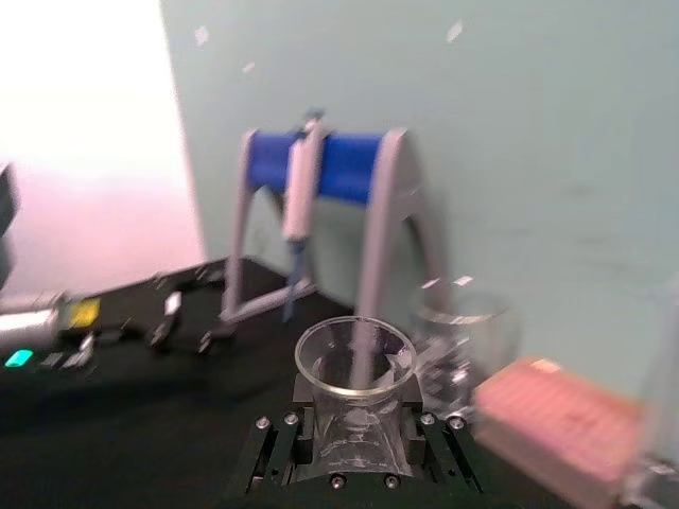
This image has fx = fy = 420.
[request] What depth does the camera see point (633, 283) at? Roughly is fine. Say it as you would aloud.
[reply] Three hundred thirty-four millimetres.
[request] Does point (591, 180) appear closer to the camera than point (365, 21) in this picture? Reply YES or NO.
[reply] YES.
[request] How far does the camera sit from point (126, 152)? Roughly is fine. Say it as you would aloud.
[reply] Nine hundred eighty-five millimetres.
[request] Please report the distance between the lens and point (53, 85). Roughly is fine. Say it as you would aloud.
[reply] Eight hundred seventy-nine millimetres.
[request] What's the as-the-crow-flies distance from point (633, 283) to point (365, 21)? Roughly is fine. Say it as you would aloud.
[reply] Three hundred ninety millimetres.
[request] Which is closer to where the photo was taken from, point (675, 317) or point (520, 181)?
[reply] Point (675, 317).
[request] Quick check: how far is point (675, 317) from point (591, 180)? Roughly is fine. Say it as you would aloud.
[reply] One hundred twenty-one millimetres.
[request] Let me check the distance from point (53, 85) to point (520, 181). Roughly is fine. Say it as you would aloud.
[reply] Nine hundred sixty-one millimetres.
